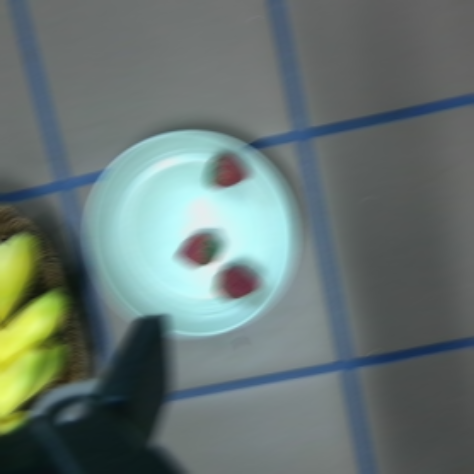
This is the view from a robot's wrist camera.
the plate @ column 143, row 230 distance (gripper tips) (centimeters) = 40.7
